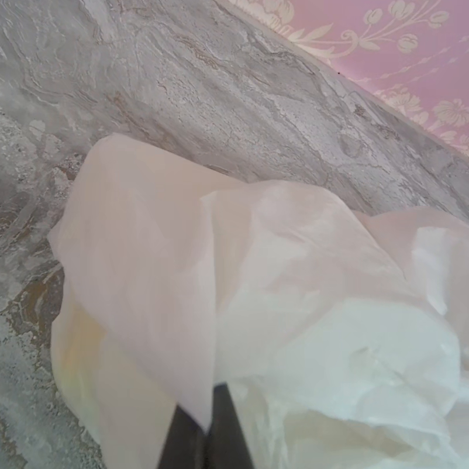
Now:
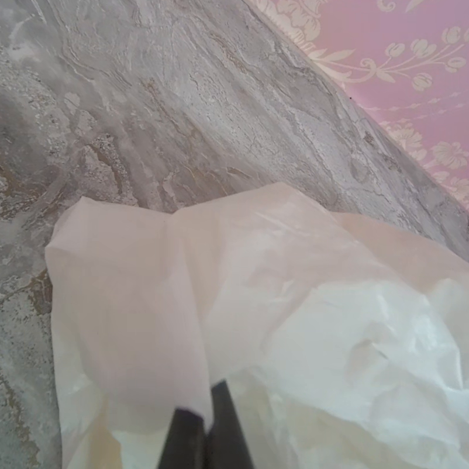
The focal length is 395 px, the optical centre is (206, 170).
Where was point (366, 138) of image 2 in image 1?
[356, 111]
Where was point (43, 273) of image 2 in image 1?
[20, 295]
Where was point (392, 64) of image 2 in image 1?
[373, 31]
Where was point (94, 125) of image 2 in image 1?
[61, 147]
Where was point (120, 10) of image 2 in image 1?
[80, 32]
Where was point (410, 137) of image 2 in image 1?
[408, 102]
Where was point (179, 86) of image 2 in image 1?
[147, 94]
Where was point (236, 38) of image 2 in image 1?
[205, 36]
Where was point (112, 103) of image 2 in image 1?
[78, 122]
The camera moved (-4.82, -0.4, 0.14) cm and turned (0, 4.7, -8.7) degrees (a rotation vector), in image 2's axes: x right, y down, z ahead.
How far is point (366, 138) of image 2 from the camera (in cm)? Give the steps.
In image 1: (356, 111)
Lens distortion: small
Corrected for the turn = (356, 111) rotated by (0, -4.7, 8.7) degrees = (327, 133)
Parallax in x = 327 - 366 = -39 px
Pixels from centre = 327 - 206 = 121 px
Depth = (focal length * move right - pixels from centre * move ahead) / parallax = (395 * (-4.82) - 121 * 0.14) / (-39) = (-1903.9 - 16.94) / (-39) = -1920.84 / (-39) = 49.3 cm
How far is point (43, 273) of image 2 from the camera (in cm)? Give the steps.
In image 1: (20, 295)
Lens distortion: small, but non-square pixels can throw off triangulation
Estimated depth ~ 22.8 cm
